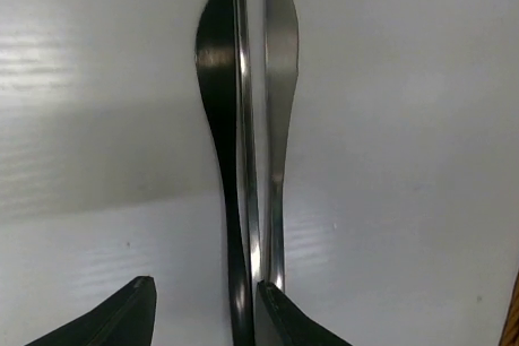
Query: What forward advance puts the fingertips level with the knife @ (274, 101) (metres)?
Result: Roughly 0.074 m.
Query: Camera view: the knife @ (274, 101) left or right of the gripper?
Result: Right.
